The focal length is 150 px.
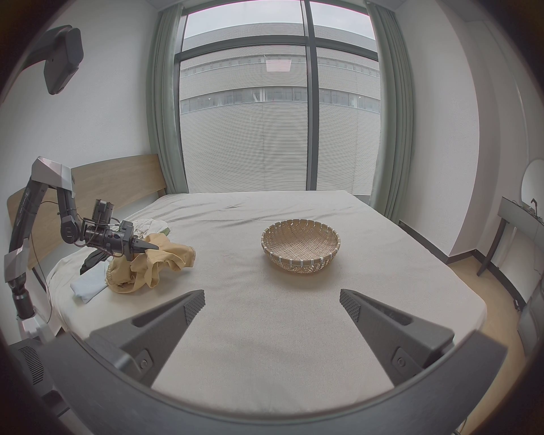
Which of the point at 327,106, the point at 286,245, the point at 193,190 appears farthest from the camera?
the point at 193,190

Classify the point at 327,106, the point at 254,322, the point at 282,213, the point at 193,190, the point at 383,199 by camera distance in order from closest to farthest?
the point at 254,322 → the point at 282,213 → the point at 327,106 → the point at 383,199 → the point at 193,190

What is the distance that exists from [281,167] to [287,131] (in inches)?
14.40

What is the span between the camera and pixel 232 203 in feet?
3.578

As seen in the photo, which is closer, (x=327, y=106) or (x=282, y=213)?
(x=282, y=213)

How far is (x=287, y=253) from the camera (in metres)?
0.535

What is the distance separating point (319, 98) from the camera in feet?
3.599

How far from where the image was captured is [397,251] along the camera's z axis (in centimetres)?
48.6

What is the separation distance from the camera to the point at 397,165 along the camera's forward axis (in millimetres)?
1145

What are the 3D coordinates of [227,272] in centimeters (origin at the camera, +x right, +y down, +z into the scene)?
(-14.4, 17.7, 45.0)

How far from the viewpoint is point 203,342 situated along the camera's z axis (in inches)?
9.60

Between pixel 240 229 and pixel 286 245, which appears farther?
pixel 240 229

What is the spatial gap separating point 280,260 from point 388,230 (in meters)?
0.637

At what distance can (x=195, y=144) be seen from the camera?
1356 mm

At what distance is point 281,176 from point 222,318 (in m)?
1.385

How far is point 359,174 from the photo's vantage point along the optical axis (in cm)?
134.8

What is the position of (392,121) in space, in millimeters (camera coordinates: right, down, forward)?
(1170, -936, 998)

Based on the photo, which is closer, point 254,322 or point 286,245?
point 254,322

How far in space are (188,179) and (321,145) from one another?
1.445 meters

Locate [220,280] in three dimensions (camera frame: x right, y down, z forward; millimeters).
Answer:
(-158, 191, 420)

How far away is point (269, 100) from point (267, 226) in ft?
4.203

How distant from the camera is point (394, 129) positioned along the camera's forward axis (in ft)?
3.364

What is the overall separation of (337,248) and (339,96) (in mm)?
1480
